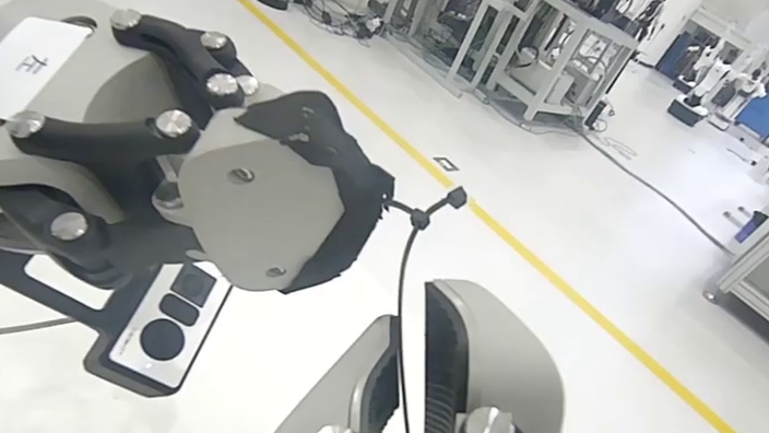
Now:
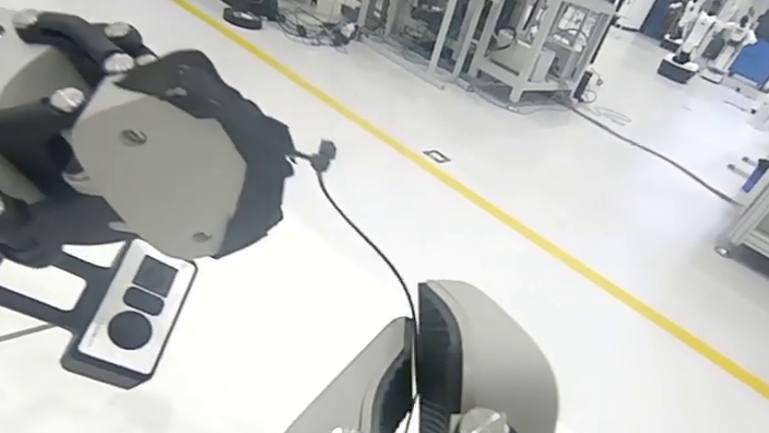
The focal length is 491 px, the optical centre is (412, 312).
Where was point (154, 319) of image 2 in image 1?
[187, 330]
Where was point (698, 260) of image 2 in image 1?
[686, 302]
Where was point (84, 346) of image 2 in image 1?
[115, 353]
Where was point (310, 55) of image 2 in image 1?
[332, 43]
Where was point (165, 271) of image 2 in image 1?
[204, 280]
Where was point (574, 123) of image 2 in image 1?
[582, 149]
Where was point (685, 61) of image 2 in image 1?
[695, 105]
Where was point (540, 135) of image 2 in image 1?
[549, 157]
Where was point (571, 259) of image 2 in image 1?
[565, 285]
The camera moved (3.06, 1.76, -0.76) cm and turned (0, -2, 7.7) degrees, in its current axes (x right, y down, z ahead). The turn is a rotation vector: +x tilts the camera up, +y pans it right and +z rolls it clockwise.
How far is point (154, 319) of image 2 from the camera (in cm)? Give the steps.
In image 1: (187, 330)
Lens distortion: small
Corrected for the turn = (187, 330) rotated by (0, 2, -7.7) degrees = (212, 358)
Shift in x = 212 - 154 = 58 px
Pixels from centre = 212 - 412 = -200 px
Depth = (focal length * move right - pixels from centre * move ahead) / shift = (491 * 3.06 - (-200) * (-0.76)) / 58 = (1502.46 - 152) / 58 = 1350.46 / 58 = 23.3 cm
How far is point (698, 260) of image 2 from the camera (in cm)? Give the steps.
In image 1: (686, 302)
Lens distortion: small
Corrected for the turn = (686, 302) rotated by (0, 2, -7.7) degrees = (705, 263)
Shift in x = 705 - 698 = 7 px, too small to triangulate
Depth by eye ≈ 262.4 cm
